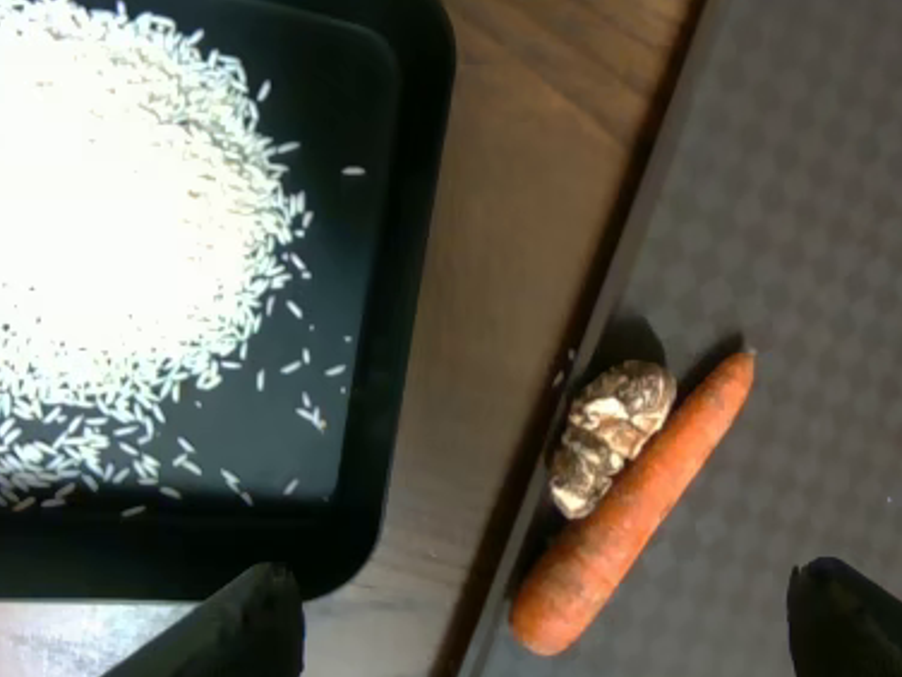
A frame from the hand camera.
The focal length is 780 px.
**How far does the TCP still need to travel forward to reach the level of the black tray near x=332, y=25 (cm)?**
19.3

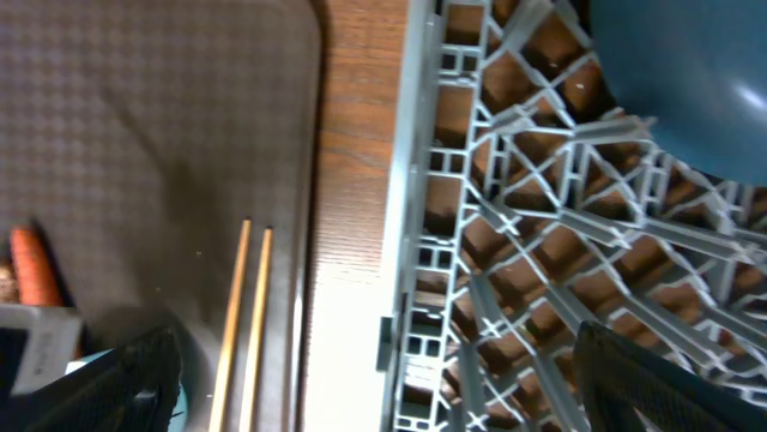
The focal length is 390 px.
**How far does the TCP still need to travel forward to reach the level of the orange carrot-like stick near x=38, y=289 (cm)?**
18.9

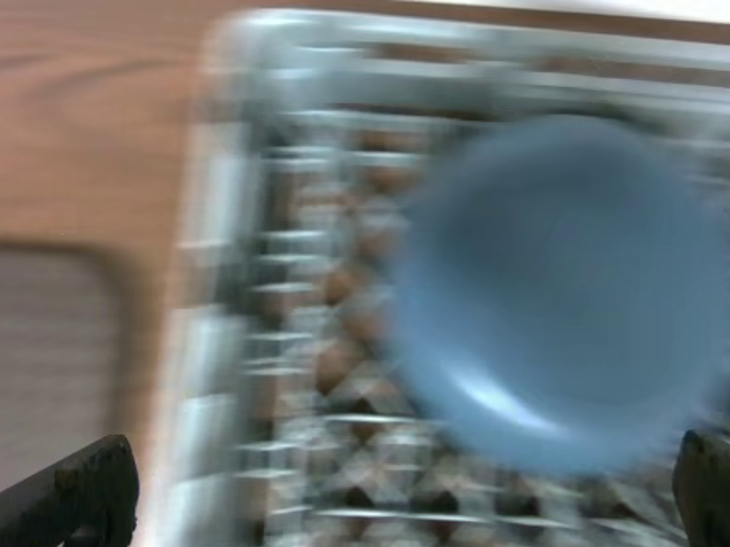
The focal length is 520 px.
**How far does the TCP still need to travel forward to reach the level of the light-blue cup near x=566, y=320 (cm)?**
15.4

